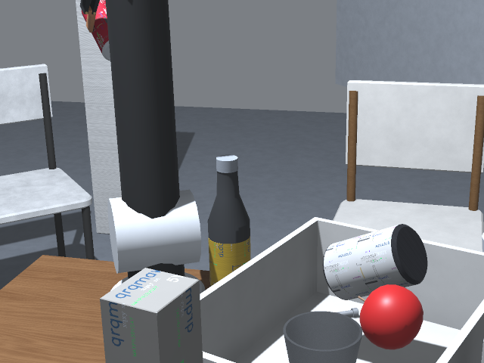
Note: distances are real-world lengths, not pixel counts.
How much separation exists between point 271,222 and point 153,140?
2551mm

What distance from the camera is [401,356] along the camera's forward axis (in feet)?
3.247

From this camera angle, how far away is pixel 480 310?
0.861 metres

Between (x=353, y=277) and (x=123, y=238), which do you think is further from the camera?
(x=123, y=238)

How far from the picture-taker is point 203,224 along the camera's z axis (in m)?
3.536

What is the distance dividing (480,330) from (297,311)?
1.028ft

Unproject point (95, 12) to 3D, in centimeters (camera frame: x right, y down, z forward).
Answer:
(-26.2, -30.2, 137.1)

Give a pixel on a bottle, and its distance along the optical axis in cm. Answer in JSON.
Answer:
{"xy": [228, 223], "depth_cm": 105.8}

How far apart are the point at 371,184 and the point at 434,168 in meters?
1.631

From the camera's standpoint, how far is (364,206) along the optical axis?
2428mm

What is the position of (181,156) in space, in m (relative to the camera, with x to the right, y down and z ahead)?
(-0.362, -0.151, 4.562)

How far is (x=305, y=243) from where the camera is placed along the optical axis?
1.106 m

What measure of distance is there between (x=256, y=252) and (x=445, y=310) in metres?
2.188

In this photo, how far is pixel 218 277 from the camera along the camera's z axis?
108.7cm

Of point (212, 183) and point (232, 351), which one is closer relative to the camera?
point (232, 351)

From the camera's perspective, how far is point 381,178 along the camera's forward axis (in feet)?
13.450

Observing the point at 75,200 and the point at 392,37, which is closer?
the point at 75,200

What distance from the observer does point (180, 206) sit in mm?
1055
